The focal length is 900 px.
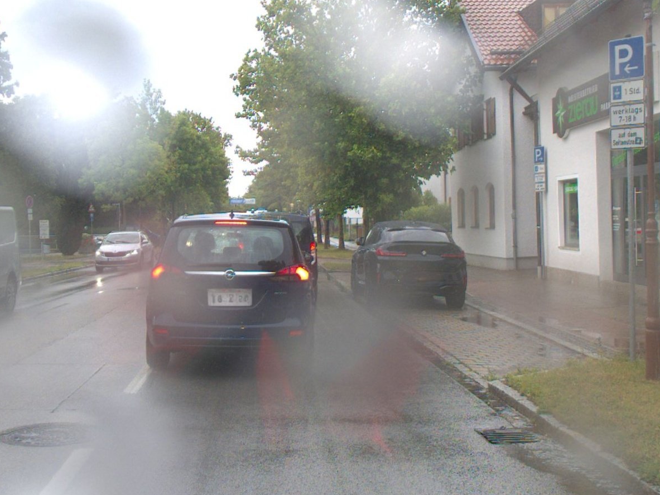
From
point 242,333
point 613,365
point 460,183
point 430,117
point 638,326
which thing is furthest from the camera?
point 460,183

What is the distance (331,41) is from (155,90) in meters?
29.0

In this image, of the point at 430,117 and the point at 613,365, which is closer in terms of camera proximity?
the point at 613,365

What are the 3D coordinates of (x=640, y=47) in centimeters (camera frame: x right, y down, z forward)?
(326, -200, 965)

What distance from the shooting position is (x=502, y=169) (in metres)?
29.1

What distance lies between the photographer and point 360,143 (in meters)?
29.3

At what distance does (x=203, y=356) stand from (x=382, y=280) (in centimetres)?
860

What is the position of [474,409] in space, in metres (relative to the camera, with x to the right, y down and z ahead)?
(1.23, 1.32, 7.84)

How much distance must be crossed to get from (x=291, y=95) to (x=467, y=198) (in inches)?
355

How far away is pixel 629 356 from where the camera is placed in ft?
33.3

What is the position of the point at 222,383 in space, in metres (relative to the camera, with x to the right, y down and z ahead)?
(-1.06, 1.27, 8.85)

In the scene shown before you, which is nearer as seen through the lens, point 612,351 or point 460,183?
point 612,351

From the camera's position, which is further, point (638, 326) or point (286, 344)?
point (638, 326)

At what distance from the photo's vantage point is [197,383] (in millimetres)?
8812

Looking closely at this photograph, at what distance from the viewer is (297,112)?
94.1ft

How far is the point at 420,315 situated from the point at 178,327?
796cm

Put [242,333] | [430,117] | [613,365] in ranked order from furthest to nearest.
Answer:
1. [430,117]
2. [613,365]
3. [242,333]

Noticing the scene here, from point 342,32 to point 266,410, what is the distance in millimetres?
23450

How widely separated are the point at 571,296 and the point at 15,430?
6016 mm

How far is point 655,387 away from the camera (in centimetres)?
832

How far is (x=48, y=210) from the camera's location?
156 feet

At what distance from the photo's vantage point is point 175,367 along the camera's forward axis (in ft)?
29.9

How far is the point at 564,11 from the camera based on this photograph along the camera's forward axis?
9731 millimetres
